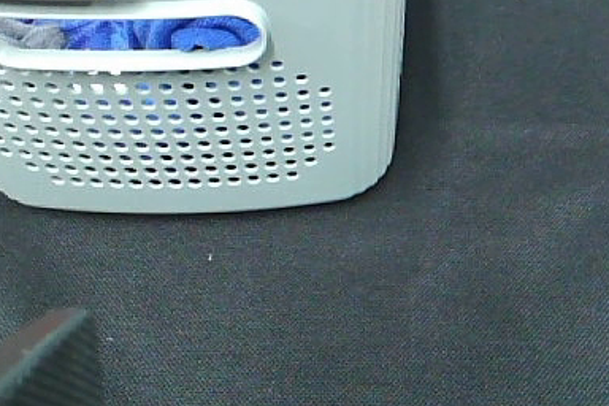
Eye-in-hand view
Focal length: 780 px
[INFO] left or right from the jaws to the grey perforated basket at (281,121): left
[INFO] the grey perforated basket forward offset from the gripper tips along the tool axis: 0.26 metres
